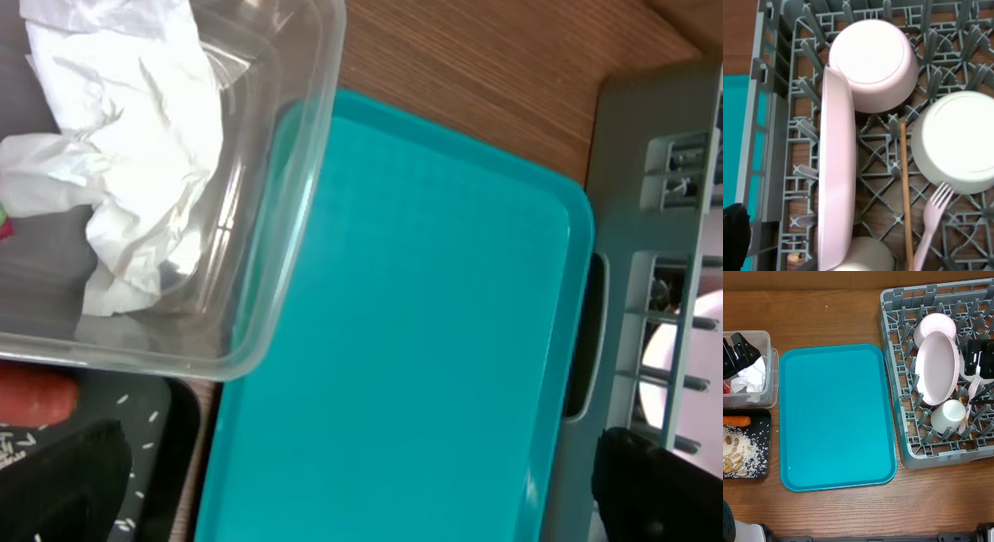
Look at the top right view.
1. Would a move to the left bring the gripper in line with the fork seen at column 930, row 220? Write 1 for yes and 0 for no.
0
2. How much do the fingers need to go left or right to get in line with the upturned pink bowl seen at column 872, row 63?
Left: 0.007 meters
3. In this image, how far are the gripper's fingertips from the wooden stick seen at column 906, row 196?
0.231 meters
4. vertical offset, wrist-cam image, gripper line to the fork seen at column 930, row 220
Down: 0.138 meters
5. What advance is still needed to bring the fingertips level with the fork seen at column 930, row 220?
0.139 meters
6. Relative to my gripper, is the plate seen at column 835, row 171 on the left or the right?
Left
